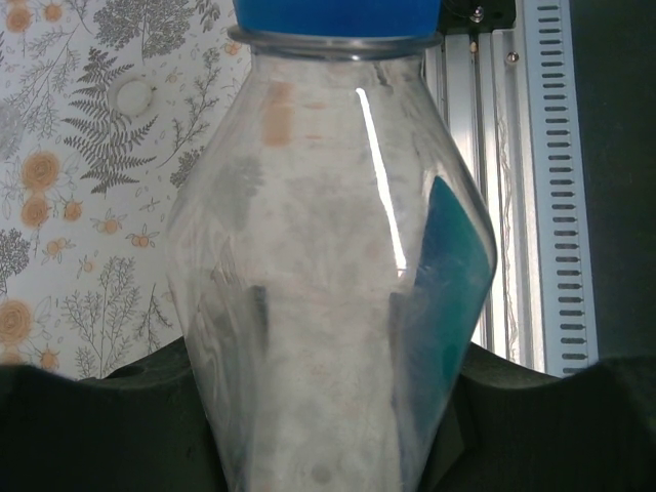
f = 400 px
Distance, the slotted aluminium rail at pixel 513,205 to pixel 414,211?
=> About 0.320m.
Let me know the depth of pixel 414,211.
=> About 0.060m.
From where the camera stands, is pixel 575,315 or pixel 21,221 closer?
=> Pixel 575,315.
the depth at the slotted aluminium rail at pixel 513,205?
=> About 0.342m.
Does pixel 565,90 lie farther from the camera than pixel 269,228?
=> Yes.
